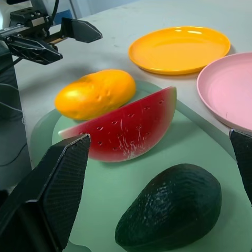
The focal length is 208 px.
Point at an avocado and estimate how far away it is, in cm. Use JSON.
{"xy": [173, 210], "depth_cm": 13.5}
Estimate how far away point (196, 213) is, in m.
0.134
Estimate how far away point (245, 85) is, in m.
0.288
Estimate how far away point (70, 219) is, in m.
0.074
